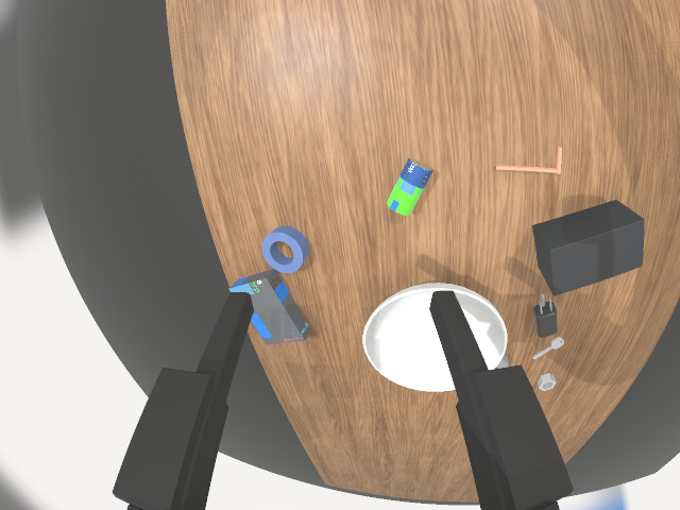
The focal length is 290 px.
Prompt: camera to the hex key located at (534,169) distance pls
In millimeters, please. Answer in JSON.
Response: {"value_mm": 230}

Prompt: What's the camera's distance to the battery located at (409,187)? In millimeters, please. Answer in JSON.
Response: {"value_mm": 258}

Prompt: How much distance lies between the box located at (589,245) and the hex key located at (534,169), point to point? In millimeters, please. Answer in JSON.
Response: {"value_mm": 89}

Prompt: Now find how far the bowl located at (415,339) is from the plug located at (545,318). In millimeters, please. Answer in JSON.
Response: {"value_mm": 169}

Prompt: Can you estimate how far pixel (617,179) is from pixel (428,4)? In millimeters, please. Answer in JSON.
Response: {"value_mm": 258}

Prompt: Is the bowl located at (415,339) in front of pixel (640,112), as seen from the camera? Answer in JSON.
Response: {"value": false}

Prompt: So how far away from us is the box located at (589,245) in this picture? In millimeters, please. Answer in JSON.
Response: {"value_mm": 196}

